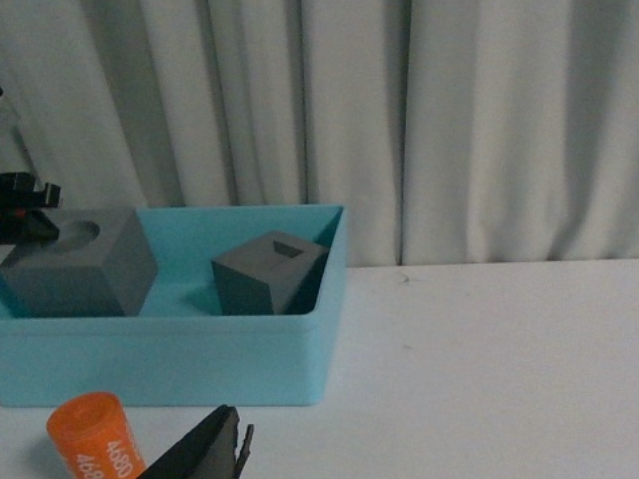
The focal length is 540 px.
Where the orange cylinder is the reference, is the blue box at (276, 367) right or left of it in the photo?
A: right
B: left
A
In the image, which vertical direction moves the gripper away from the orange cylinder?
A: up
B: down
A
